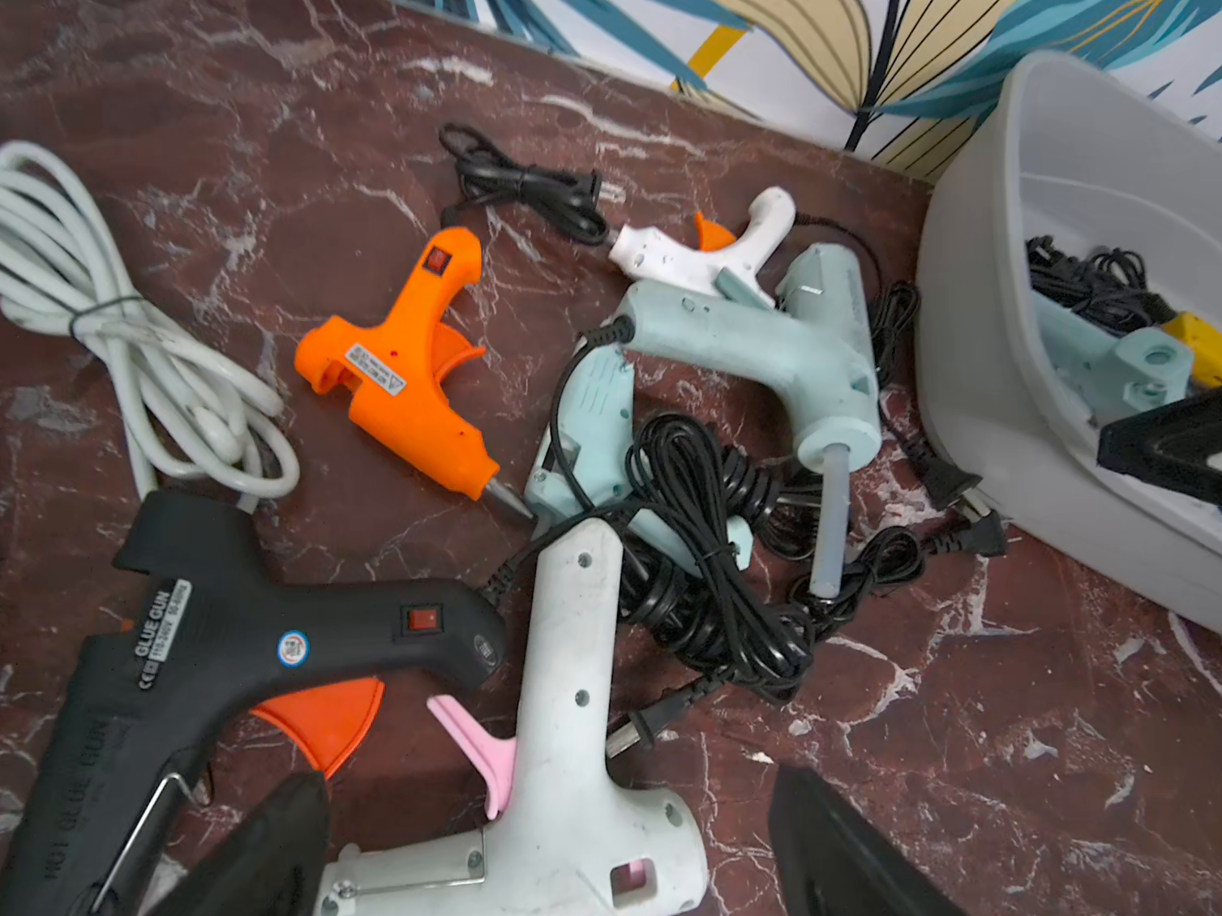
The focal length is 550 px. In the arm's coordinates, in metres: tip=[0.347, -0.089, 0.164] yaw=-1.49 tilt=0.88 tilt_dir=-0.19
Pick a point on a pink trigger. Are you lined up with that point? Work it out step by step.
Pink trigger: at (488, 751)
Where the gripper would land if it went straight down: (440, 743)
Offset right in the picture: about 0.015 m
Offset up in the picture: about -0.001 m
Picture right, in the arm's axes = (cos(yaw), sin(yaw)) = (cos(-1.49), sin(-1.49)) = (0.081, -0.997)
Picture up, in the arm's axes = (-sin(yaw), cos(yaw)) = (0.997, 0.081)
Move = offset right * picture right + offset up * picture up = 0.015 * (0.081, -0.997) + (-0.001) * (0.997, 0.081) = (0.000, -0.015) m
Target = tip + move = (0.347, -0.089) + (0.000, -0.015) = (0.347, -0.104) m
Length of the move = sqrt(0.000^2 + (-0.015)^2) = 0.015 m
Lined up (within 0.02 m)? 0.015 < 0.02, so yes
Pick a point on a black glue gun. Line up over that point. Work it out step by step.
Black glue gun: at (234, 639)
Where the gripper would land if it went straight down: (440, 743)
Offset right in the picture: about -0.077 m
Offset up in the picture: about 0.033 m
Picture right, in the arm's axes = (cos(yaw), sin(yaw)) = (cos(-1.49), sin(-1.49)) = (0.081, -0.997)
Picture up, in the arm's axes = (-sin(yaw), cos(yaw)) = (0.997, 0.081)
Move = offset right * picture right + offset up * picture up = -0.077 * (0.081, -0.997) + 0.033 * (0.997, 0.081) = (0.027, 0.079) m
Target = tip + move = (0.347, -0.089) + (0.027, 0.079) = (0.374, -0.010) m
Length of the move = sqrt(0.027^2 + 0.079^2) = 0.083 m
Already lined up (within 0.02 m)? 0.083 >= 0.02, so no
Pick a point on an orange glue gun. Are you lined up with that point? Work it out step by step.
Orange glue gun: at (396, 359)
Where the gripper would land if it went straight down: (440, 743)
Offset right in the picture: about -0.034 m
Offset up in the picture: about 0.152 m
Picture right, in the arm's axes = (cos(yaw), sin(yaw)) = (cos(-1.49), sin(-1.49)) = (0.081, -0.997)
Picture up, in the arm's axes = (-sin(yaw), cos(yaw)) = (0.997, 0.081)
Move = offset right * picture right + offset up * picture up = -0.034 * (0.081, -0.997) + 0.152 * (0.997, 0.081) = (0.149, 0.046) m
Target = tip + move = (0.347, -0.089) + (0.149, 0.046) = (0.496, -0.043) m
Length of the move = sqrt(0.149^2 + 0.046^2) = 0.156 m
Lined up (within 0.02 m)? 0.156 >= 0.02, so no
